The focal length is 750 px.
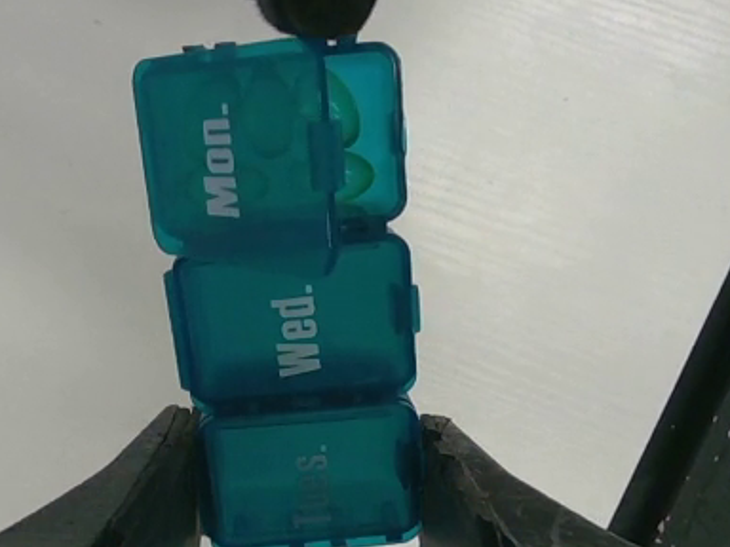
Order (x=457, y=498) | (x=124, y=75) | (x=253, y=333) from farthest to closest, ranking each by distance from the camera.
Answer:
(x=124, y=75), (x=253, y=333), (x=457, y=498)

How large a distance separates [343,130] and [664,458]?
0.243 meters

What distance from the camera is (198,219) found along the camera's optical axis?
112mm

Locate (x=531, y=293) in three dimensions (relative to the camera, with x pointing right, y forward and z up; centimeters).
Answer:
(6.4, 29.1, -0.8)

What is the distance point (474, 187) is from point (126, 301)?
14.1 cm

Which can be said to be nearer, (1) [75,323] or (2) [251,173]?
(2) [251,173]

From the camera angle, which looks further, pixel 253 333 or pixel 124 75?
pixel 124 75

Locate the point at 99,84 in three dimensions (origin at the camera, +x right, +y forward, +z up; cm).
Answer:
(-9.9, 27.9, 7.0)

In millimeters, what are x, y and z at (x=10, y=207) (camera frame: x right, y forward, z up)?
(-137, 283, 25)

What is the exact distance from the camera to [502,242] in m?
0.288

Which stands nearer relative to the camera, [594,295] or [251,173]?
[251,173]

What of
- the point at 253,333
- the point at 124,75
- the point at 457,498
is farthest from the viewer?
the point at 124,75

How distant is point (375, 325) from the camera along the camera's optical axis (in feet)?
0.397

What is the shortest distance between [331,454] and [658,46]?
0.729 feet

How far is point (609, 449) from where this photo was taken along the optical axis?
298 millimetres

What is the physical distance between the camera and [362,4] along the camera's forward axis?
0.276 feet

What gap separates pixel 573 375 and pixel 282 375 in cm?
19.8

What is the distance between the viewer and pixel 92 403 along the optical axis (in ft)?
0.957

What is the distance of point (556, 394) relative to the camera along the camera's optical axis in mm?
295

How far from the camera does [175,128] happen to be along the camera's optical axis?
4.30 inches

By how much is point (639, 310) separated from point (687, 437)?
56mm

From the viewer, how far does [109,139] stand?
0.923ft

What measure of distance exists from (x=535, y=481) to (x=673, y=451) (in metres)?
0.057
